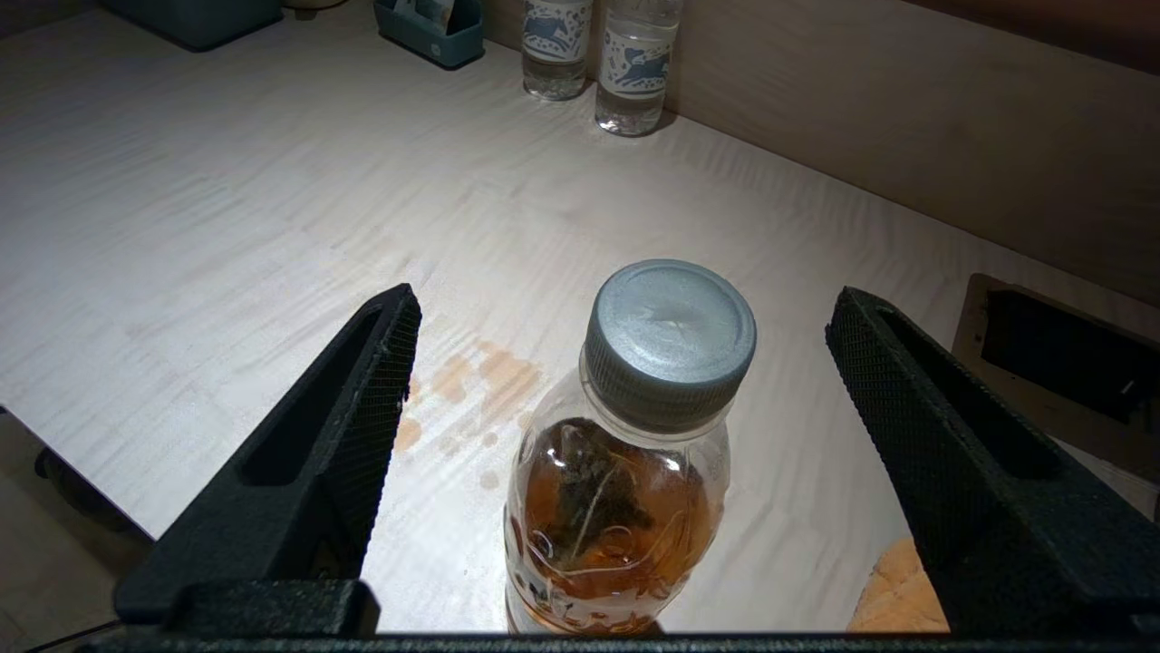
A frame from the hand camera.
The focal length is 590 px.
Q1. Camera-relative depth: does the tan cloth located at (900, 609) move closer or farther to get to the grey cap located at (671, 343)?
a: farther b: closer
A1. b

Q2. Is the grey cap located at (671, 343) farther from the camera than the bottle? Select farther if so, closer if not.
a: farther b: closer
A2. b

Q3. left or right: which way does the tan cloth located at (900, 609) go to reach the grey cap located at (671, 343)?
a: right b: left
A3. b

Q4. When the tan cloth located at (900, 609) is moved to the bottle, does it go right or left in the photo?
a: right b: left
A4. b

